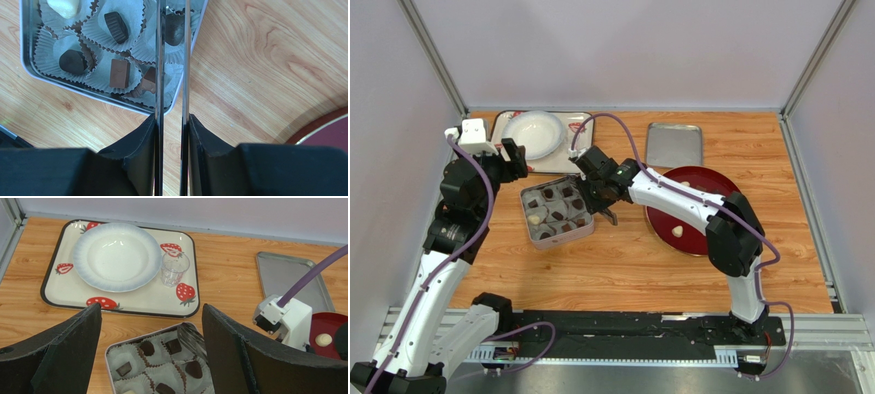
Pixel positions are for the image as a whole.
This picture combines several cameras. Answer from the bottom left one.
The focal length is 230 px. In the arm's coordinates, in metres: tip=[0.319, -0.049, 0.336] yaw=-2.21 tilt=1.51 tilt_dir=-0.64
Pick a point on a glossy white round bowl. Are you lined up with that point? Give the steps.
Glossy white round bowl: at (116, 256)
Spot straight below the gripper: (129, 393)
Error right in the image ≈ -0.055 m
Error up in the image ≈ 0.307 m
Image right, in the arm's axes = (cos(yaw), sin(yaw)) = (cos(-2.21), sin(-2.21)) = (-0.597, -0.803)
Image up, in the arm's axes = (-sin(yaw), cos(yaw)) = (0.803, -0.597)
Move = error right × image right + error up × image up = -0.055 × (-0.597, -0.803) + 0.307 × (0.803, -0.597) = (0.279, -0.139) m
New position = tip + move = (0.319, -0.049) + (0.279, -0.139) = (0.598, -0.188) m
Length of the move = √(0.279² + (-0.139)²) = 0.312 m
Lined up (within 0.02 m)? 0.312 ≥ 0.02, so no
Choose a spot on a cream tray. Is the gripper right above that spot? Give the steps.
Cream tray: at (146, 300)
Spot straight below the gripper: (129, 393)
Error right in the image ≈ 0.026 m
Error up in the image ≈ 0.198 m
Image right, in the arm's axes = (cos(yaw), sin(yaw)) = (cos(-2.21), sin(-2.21)) = (-0.597, -0.803)
Image up, in the arm's axes = (-sin(yaw), cos(yaw)) = (0.803, -0.597)
Move = error right × image right + error up × image up = 0.026 × (-0.597, -0.803) + 0.198 × (0.803, -0.597) = (0.143, -0.139) m
New position = tip + move = (0.319, -0.049) + (0.143, -0.139) = (0.462, -0.188) m
Length of the move = √(0.143² + (-0.139)²) = 0.199 m
Lined up (within 0.02 m)? 0.199 ≥ 0.02, so no
